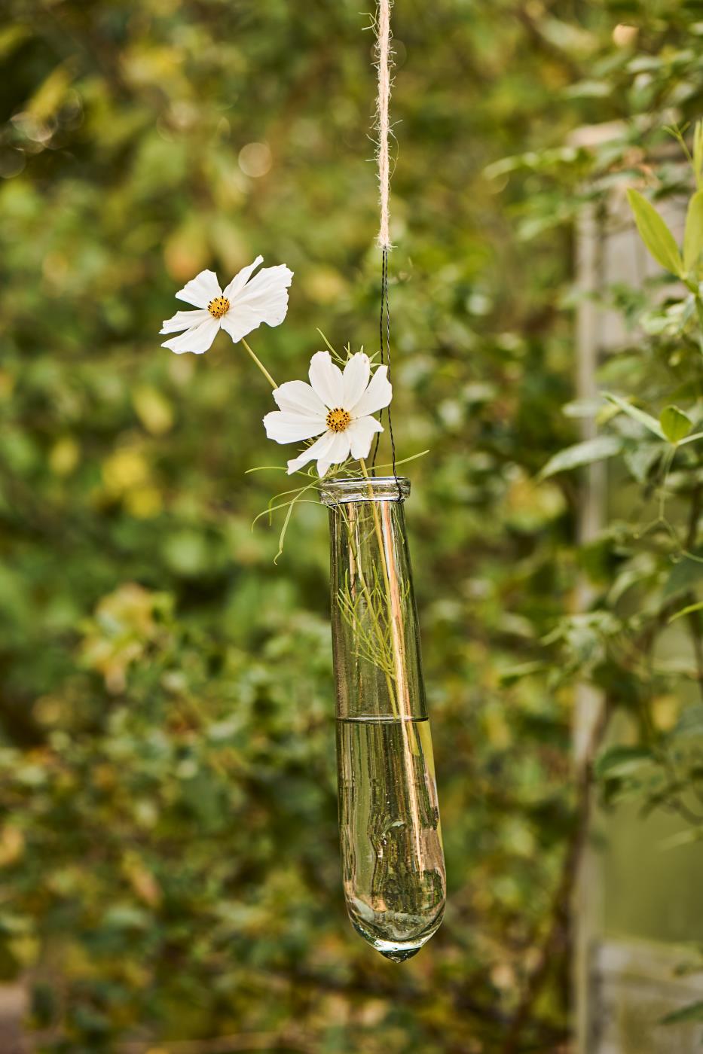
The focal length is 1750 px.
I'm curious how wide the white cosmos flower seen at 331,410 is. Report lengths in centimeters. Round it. Approximately 6 cm.
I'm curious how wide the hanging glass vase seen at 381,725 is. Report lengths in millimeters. I'd estimate 40 mm.
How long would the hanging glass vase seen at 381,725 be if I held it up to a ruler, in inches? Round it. Somewhere around 9 in.
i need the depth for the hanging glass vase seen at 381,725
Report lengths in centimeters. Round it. The depth is 78 cm.
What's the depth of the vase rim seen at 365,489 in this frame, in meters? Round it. 0.80 m or so.
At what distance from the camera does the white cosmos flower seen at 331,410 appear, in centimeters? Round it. Maybe 78 cm.
